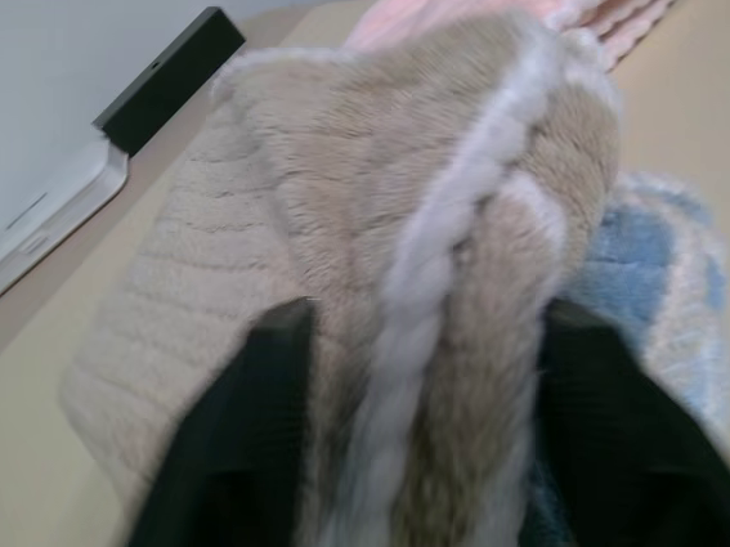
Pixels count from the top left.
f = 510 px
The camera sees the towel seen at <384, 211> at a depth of 4 in.
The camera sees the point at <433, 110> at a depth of 4 in.
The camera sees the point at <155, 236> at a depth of 7 in.
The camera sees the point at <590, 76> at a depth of 4 in.
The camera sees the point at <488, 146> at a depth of 3 in.
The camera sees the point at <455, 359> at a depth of 3 in.
